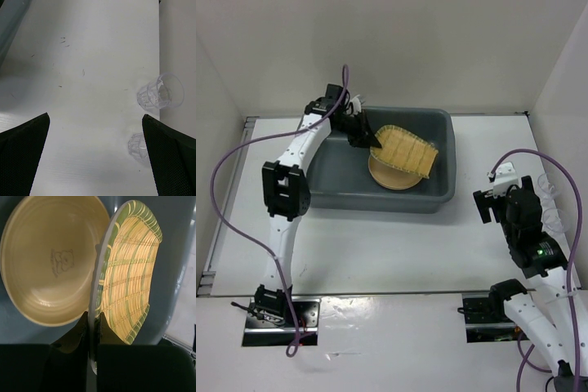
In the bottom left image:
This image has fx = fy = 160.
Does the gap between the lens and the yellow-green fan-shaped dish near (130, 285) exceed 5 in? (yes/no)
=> Yes
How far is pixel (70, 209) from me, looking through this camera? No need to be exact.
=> Estimated at 8 in.
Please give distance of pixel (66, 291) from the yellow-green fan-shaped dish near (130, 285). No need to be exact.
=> 4 in or so.
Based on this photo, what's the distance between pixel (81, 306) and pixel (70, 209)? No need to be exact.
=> About 6 in apart.
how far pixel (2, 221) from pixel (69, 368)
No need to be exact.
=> Approximately 8 in.
